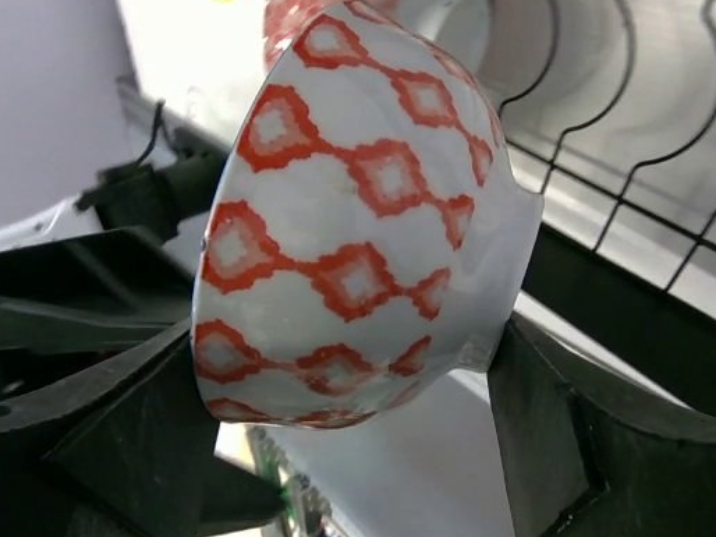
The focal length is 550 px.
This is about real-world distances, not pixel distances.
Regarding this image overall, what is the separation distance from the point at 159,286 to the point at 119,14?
2.325ft

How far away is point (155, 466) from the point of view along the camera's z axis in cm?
10.4

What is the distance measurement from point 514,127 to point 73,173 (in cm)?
72.7

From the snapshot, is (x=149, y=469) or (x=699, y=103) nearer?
(x=149, y=469)

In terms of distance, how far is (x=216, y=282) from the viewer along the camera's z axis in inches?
3.94

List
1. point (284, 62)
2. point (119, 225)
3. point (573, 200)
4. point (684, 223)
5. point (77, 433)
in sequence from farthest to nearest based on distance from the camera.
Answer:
point (119, 225) > point (573, 200) > point (684, 223) > point (284, 62) > point (77, 433)

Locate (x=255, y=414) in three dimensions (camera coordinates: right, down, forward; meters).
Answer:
(-0.022, 0.032, 0.121)

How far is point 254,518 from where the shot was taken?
0.580ft

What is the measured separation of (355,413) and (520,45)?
213mm

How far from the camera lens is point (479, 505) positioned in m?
0.477

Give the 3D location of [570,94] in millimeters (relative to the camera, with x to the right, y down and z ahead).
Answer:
(99, -81, 248)

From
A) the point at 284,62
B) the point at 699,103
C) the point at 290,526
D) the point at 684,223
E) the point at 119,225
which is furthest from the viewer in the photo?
the point at 290,526

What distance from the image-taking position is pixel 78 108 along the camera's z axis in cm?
76.9

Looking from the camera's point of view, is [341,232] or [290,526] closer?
[341,232]

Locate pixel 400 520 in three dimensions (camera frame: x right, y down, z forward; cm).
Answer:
(4.8, 28.5, 62.6)

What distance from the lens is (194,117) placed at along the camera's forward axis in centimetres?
62.8

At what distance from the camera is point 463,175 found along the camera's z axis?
109 mm

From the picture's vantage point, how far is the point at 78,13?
0.716 metres

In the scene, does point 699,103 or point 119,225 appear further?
point 119,225

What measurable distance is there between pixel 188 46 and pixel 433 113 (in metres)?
0.534

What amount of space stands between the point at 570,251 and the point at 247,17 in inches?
13.26

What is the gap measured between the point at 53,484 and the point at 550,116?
9.89 inches

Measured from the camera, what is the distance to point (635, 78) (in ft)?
0.729
